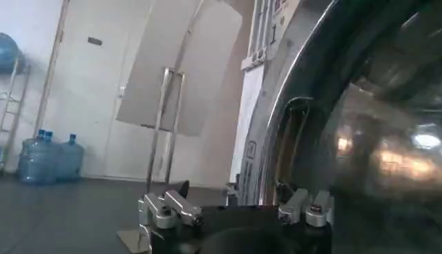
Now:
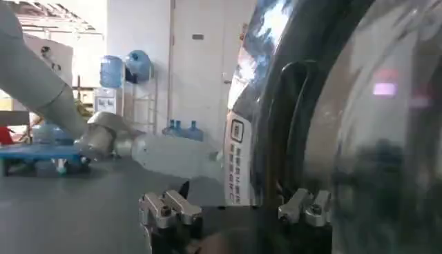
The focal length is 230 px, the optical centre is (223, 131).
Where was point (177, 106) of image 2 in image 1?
[53, 114]
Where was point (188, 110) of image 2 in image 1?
[68, 122]
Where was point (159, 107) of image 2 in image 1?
[24, 111]
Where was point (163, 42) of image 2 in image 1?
[46, 35]
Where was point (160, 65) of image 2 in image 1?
[37, 60]
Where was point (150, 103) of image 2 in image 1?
[9, 105]
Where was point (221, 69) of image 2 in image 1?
[118, 82]
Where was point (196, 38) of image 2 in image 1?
[92, 42]
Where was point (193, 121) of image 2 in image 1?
[73, 135]
